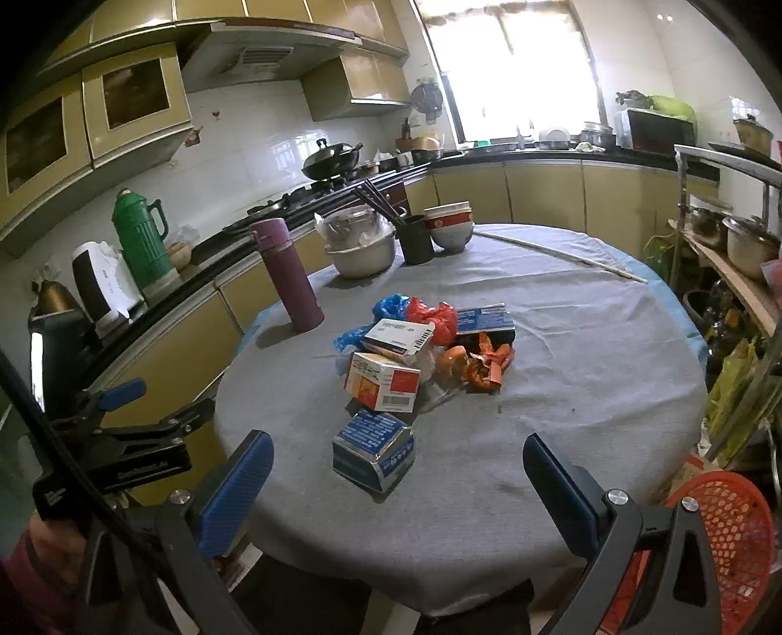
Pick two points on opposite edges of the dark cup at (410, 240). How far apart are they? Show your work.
Physical size ~ 7.1 cm
Edges: (400, 244), (430, 235)
Size in the image = sqrt((430 - 400)**2 + (244 - 235)**2) = 31 px
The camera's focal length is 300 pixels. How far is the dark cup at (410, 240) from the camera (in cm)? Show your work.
Distance = focal length * physical size / size in the image = 300 * 7.1 / 31 = 68.7 cm
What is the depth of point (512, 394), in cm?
31.6
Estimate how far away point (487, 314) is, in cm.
38.7
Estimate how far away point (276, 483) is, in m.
0.29
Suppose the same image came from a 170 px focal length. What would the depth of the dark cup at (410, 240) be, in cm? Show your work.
Distance = focal length * physical size / size in the image = 170 * 7.1 / 31 = 38.9 cm
